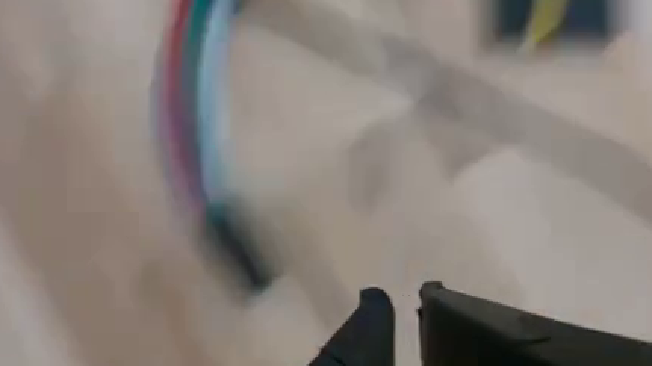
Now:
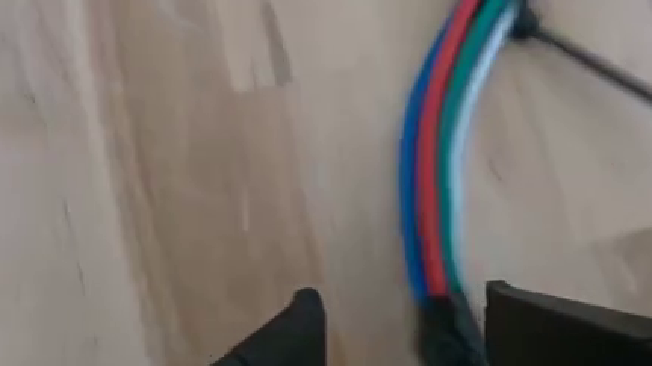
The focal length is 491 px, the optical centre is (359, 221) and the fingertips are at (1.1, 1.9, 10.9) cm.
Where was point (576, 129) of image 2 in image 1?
[298, 59]
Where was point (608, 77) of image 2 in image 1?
[316, 12]
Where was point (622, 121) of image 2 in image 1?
[330, 48]
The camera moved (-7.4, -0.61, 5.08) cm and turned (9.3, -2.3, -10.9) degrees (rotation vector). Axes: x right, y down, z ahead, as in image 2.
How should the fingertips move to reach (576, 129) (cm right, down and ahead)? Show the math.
Match in image 1: (298, 59)
Lens distortion: small
With the camera's turn undone = (298, 59) rotated by (-9.3, 2.3, 10.9) degrees = (343, 137)
Shift in x = 343 - 576 = -233 px
Pixels from centre = 343 - 359 = -16 px
Depth = (focal length · move right - pixels from centre · move ahead) / shift = (491 · (-7.4) - (-16) · 5.08) / (-233) = (-3633.4 - (-81.28)) / (-233) = -3552.12 / (-233) = 15.2 cm
Right of the camera = (x - centre x) · depth / focal length = (576 - 359) · 15.2 / 491 = 6.7 cm
Down from the camera = (y - centre y) · depth / focal length = (129 - 221) · 15.2 / 491 = -2.8 cm
Offset = (right, down, depth) - fingertips = (6.7, -2.8, 15.2) - (1.1, 1.9, 10.9) = (5.6, -4.7, 4.3) cm
Is that point where the fingertips would close? no
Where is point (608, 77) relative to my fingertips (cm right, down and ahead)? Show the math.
Match in image 1: (316, 12)
Lens distortion: small
With the camera's turn undone = (316, 12) rotated by (-9.3, 2.3, 10.9) degrees = (368, 98)
Shift in x = 368 - 608 = -240 px
Pixels from centre = 368 - 359 = 9 px
Depth = (focal length · move right - pixels from centre · move ahead) / shift = (491 · (-7.4) - 9 · 5.08) / (-240) = (-3633.4 - 45.72) / (-240) = -3679.12 / (-240) = 15.3 cm
Right of the camera = (x - centre x) · depth / focal length = (608 - 359) · 15.3 / 491 = 7.8 cm
Down from the camera = (y - centre y) · depth / focal length = (77 - 221) · 15.3 / 491 = -4.5 cm
Offset = (right, down, depth) - fingertips = (7.8, -4.5, 15.3) - (1.1, 1.9, 10.9) = (6.7, -6.4, 4.4) cm
Is that point where the fingertips would close? no
